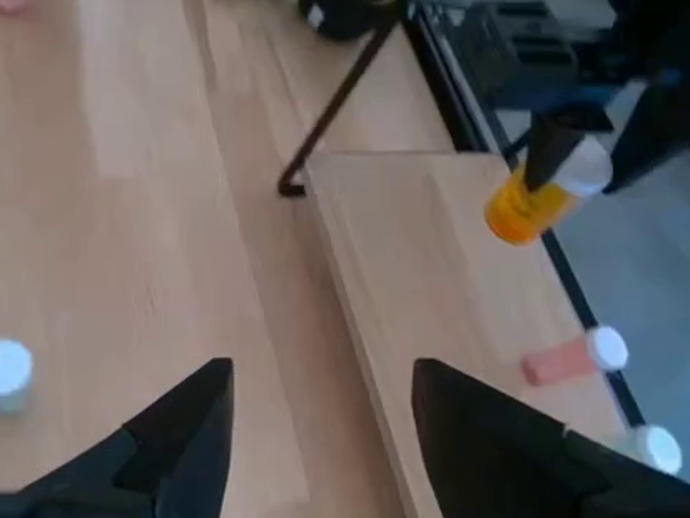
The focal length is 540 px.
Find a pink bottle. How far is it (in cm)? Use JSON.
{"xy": [593, 353], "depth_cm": 33.0}
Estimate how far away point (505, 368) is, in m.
0.376
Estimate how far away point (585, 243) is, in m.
1.882
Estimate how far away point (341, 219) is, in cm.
37.5
